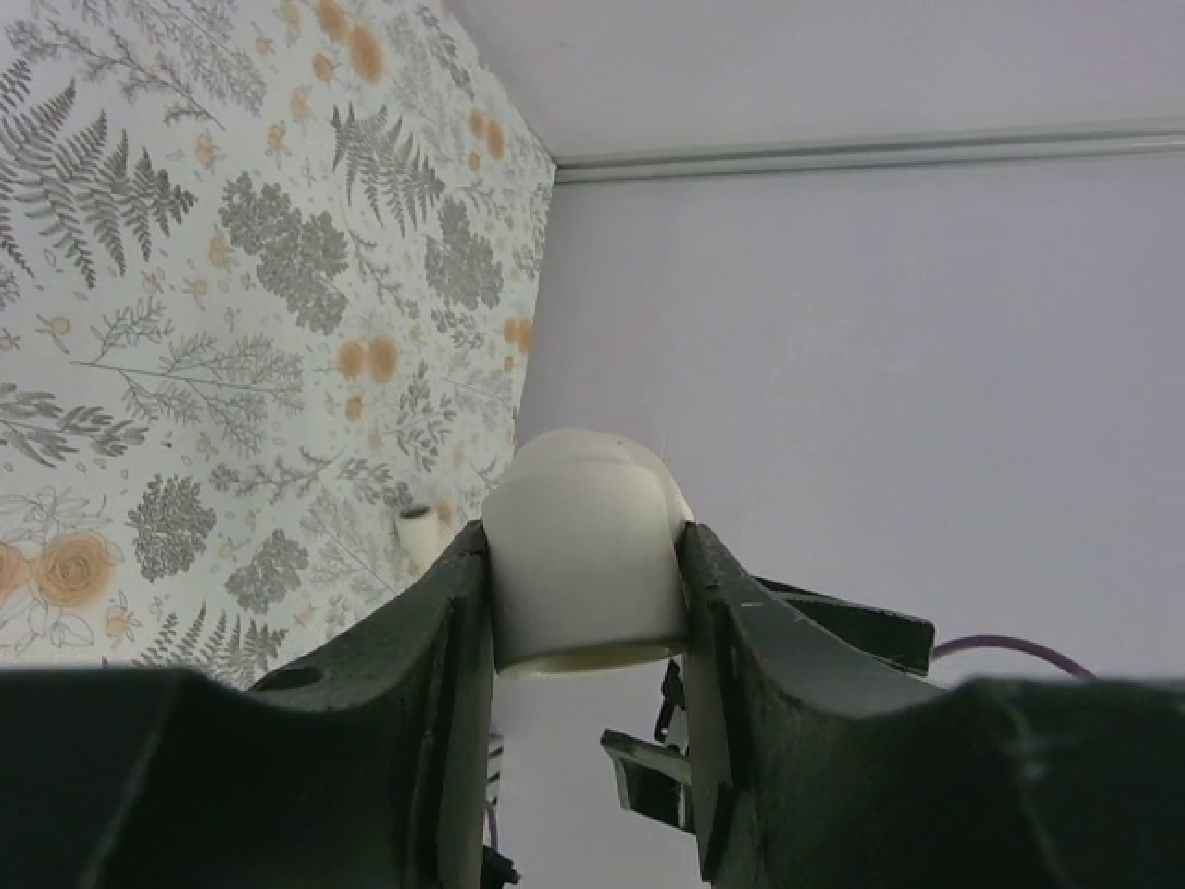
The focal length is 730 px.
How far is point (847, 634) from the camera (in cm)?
28.4
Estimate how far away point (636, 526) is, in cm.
12.5
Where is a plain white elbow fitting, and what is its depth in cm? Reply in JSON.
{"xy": [586, 513], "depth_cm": 12.4}
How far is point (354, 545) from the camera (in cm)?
59.5
